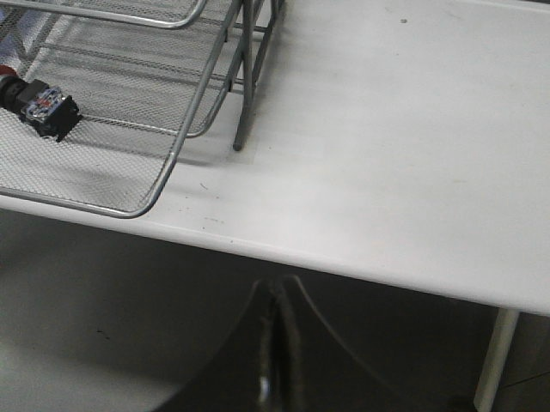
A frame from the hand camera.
Query: Can you tell how far the rack located at 155,194 is from the camera?
Result: Approximately 0.337 m.
Query: Is the gap between the camera and the button located at 38,100 smaller than 0.2 m?
Result: nope
Query: Determine whether pixel 230,281 is positioned farther from the camera than pixel 346,135.
Result: yep
Query: depth of pixel 95,142
Result: The depth is 0.478 m.
Query: Depth of pixel 351,362 from the viewer?
Result: Estimated at 0.073 m.
